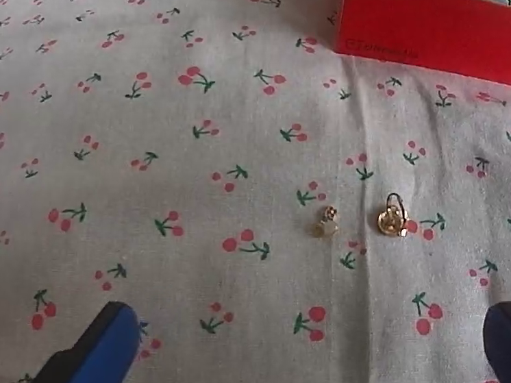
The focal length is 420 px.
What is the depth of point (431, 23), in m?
0.195
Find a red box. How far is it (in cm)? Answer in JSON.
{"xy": [470, 59], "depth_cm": 21.1}
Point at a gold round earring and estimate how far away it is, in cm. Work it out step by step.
Pixel: (392, 219)
Edges: (391, 192), (391, 237)
Size in pixels = 237 - 192 = 45 px
Real size ≈ 2.0 cm
Distance from the camera = focal length * real size / size in pixels = 420 * 2.0 / 45 = 18.7 cm
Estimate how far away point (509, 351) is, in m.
0.088
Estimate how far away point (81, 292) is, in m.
0.149
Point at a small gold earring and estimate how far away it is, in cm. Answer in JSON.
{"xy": [326, 225], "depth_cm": 17.0}
